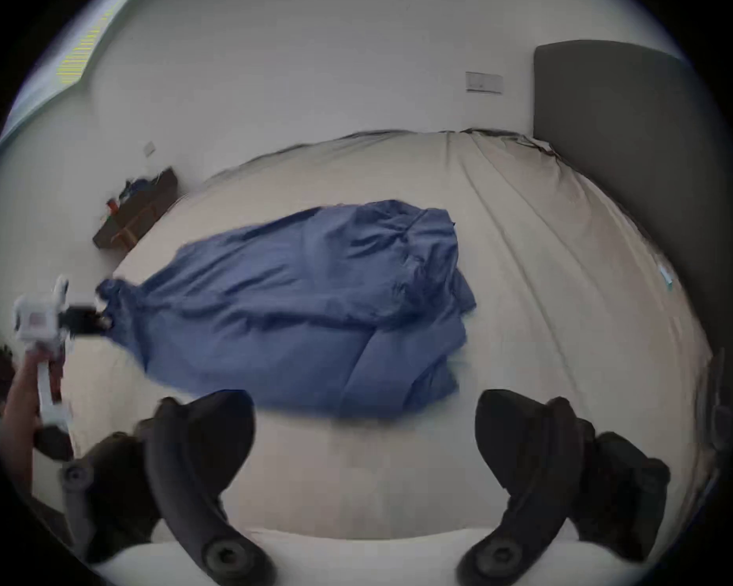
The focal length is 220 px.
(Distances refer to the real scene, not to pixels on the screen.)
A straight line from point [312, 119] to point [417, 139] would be 20.9 in long.
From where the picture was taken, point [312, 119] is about 34.3 in away.
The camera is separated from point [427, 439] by 5.8 in.
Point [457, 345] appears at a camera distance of 7.2 in.
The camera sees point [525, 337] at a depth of 7.5 in.
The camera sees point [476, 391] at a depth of 6.6 in.
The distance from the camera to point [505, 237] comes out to 11.6 in.
